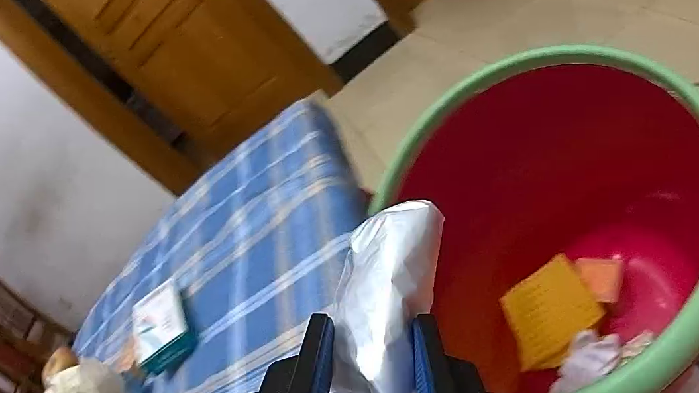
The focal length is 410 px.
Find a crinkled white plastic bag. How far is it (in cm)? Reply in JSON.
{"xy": [391, 297], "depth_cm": 11.5}
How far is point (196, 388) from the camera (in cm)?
25.2
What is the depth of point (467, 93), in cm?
28.9
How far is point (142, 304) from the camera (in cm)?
32.3
